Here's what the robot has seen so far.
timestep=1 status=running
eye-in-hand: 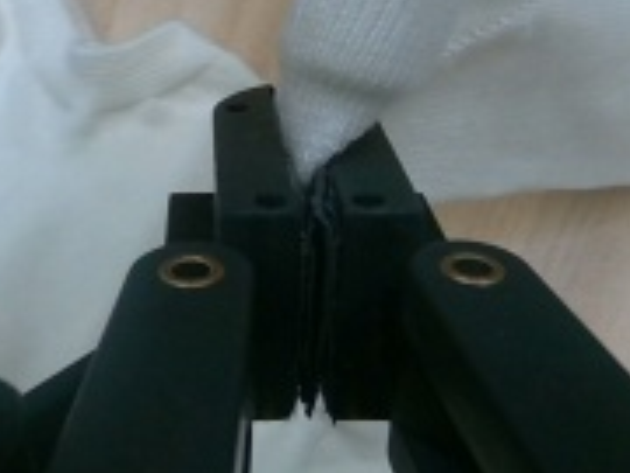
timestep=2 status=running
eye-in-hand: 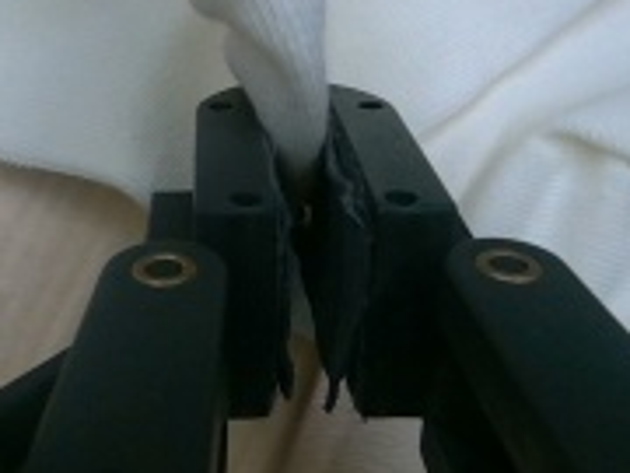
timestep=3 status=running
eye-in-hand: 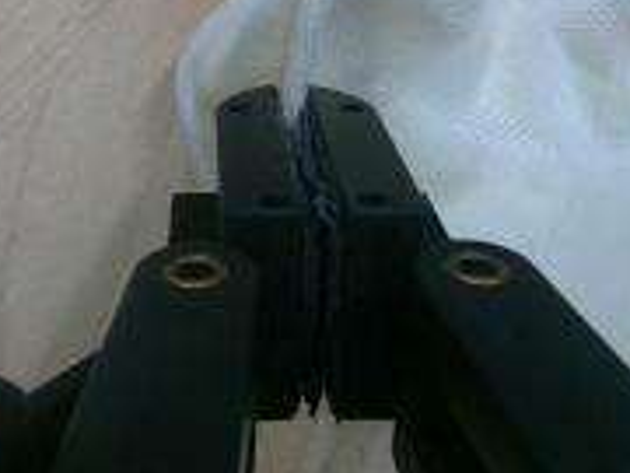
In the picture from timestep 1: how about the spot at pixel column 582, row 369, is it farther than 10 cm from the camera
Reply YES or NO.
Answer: NO
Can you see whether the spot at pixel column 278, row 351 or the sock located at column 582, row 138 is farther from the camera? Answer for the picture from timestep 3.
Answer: sock located at column 582, row 138
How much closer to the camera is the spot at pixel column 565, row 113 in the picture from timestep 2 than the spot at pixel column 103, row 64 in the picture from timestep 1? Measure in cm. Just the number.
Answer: 3.6
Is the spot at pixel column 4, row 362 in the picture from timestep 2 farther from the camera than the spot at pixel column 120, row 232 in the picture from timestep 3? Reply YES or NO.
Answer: NO
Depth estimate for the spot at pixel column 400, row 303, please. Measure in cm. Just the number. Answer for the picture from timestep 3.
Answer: 8.2
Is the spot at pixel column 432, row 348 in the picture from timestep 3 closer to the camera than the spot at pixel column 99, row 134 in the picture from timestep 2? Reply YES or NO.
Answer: YES
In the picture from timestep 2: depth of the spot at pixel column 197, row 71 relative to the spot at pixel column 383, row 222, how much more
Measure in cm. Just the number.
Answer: 2.7
